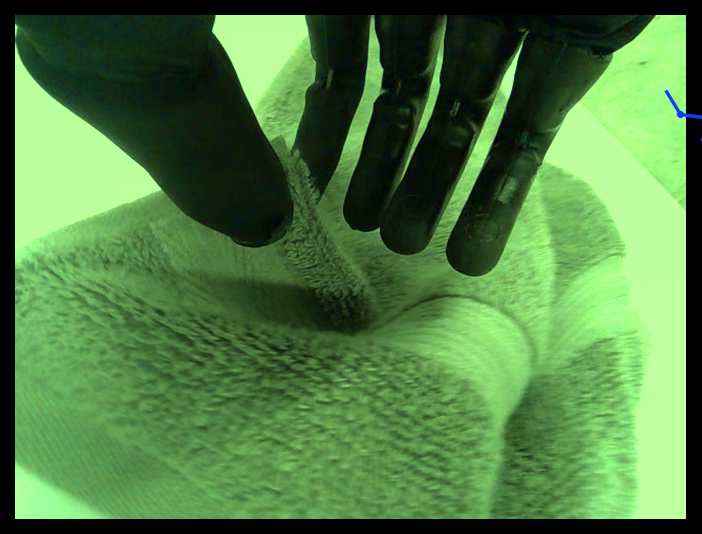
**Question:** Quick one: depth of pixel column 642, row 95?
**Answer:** 67.0 centimetres

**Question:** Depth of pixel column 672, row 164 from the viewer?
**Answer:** 64.1 centimetres

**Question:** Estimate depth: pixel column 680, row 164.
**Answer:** 63.2 centimetres

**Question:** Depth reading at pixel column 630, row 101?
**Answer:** 68.4 centimetres

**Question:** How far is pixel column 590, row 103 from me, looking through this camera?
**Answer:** 73.3 centimetres

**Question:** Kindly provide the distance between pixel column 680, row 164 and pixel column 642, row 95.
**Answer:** 13.2 centimetres

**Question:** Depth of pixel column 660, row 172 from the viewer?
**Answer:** 65.3 centimetres

